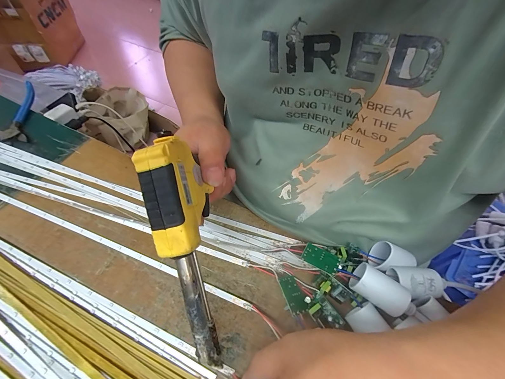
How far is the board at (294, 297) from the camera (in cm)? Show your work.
Endpoints: (285, 273), (301, 313)
Actual size ~ 4.2 cm
Apparent size = sqrt((301 - 285)**2 + (313 - 273)**2) = 43 px
Focal length ~ 250 px
Depth = focal length * actual size / apparent size = 250 * 4.2 / 43 = 24.4 cm
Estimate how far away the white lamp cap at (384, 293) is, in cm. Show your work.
Endpoints: (354, 271), (409, 308)
Actual size ~ 5.8 cm
Apparent size = sqrt((409 - 354)**2 + (308 - 271)**2) = 66 px
Depth = focal length * actual size / apparent size = 250 * 5.8 / 66 = 22.0 cm
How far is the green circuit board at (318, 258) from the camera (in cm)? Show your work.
Endpoints: (303, 249), (338, 267)
Actual size ~ 3.9 cm
Apparent size = sqrt((338 - 303)**2 + (267 - 249)**2) = 39 px
Depth = focal length * actual size / apparent size = 250 * 3.9 / 39 = 25.0 cm
